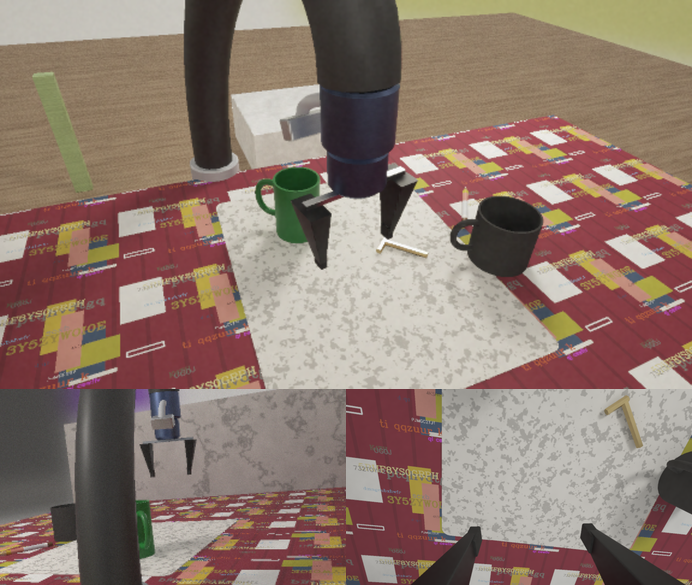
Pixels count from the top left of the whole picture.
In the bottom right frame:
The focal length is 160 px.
the spot at (410, 514) camera distance	256mm
the spot at (394, 471) z-depth	229mm
distance the hex key at (628, 417) to the spot at (394, 471)	333mm
true distance the spot at (492, 540) to the spot at (635, 426)	277mm
distance camera to the hex key at (628, 417)	210mm
straight-line distance the spot at (410, 514) to the spot at (599, 484)	308mm
